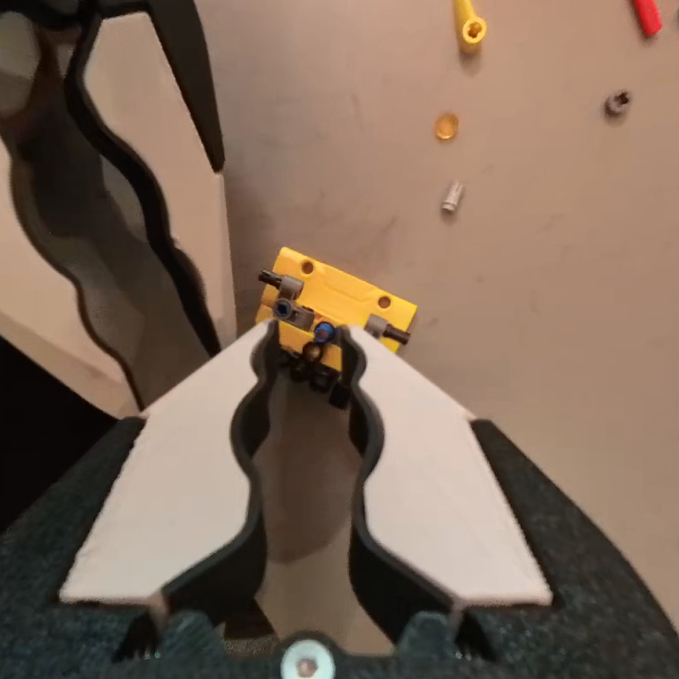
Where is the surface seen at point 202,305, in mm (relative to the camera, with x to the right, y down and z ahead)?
(-43, -10, 143)

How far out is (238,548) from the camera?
0.066m

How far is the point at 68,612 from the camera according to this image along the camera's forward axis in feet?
0.188

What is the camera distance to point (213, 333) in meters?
0.148

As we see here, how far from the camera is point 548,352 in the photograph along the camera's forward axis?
0.183 m

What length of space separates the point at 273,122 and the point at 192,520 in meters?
0.156

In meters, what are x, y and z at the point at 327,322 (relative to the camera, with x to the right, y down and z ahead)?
(-0.005, -0.006, 0.171)

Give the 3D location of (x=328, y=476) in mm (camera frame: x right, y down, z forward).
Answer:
(-6, 60, 197)

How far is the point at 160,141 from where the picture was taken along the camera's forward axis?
126 mm

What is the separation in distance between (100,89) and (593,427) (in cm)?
19.6

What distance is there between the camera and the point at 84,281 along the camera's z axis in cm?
19.6

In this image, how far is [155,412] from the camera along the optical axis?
9.3 centimetres

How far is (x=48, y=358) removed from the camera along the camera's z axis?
119 mm

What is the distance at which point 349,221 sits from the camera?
0.604 ft

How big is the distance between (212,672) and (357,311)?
140 millimetres

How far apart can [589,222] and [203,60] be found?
139 millimetres
